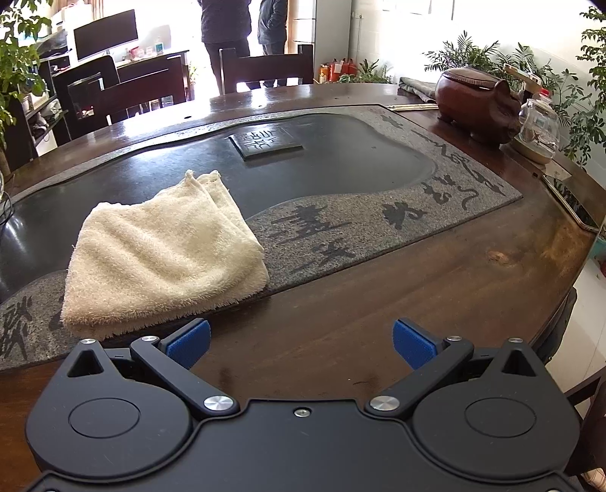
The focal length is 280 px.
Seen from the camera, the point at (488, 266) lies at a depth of 23 centimeters.
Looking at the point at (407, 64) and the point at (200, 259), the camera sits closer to the point at (200, 259).
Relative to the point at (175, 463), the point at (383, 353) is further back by 14 centimeters.
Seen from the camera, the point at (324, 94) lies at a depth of 61 centimeters.
